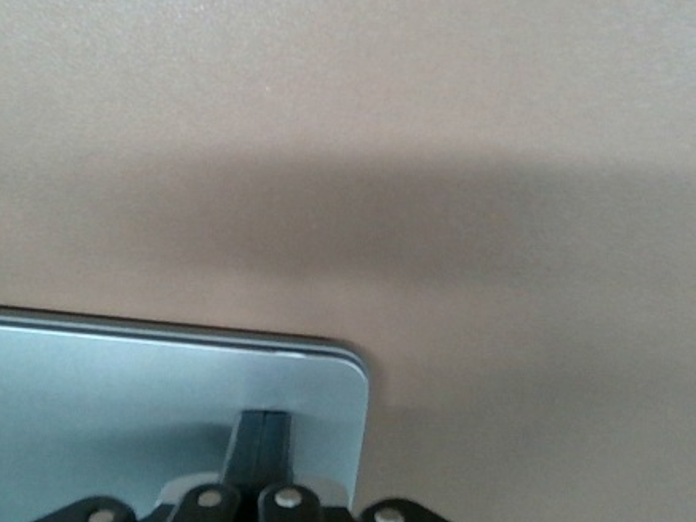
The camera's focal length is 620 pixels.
Question: If I'm looking through this camera, how far away is the lid at (35,401)? Answer in cm. Just the number.
Answer: 15.8

Question: Give the depth of point (693,161) relative to the camera. Answer in cm. Just the number.
Answer: 16.7

Question: Given point (472,132) and point (281,514), return the one closer to the camera.
Answer: point (281,514)

Question: How far is point (175,123) from where the picture was taken? Answer in cm. Just the number.
Answer: 15.2

Question: How far away from the viewer does point (569,105) sit? Answer in cm. Just the number.
Answer: 16.0

Question: Roughly how far is point (641,191) from the lid at (35,401) in the actual scene? Answer in cm. Just the number.
Answer: 17.0

Question: What distance separates point (641,191) from the camera? Answer in cm. Just the number.
Answer: 16.8

Question: Let me know whether point (488,158) is farther from the camera than 40 centimeters.
Answer: No.

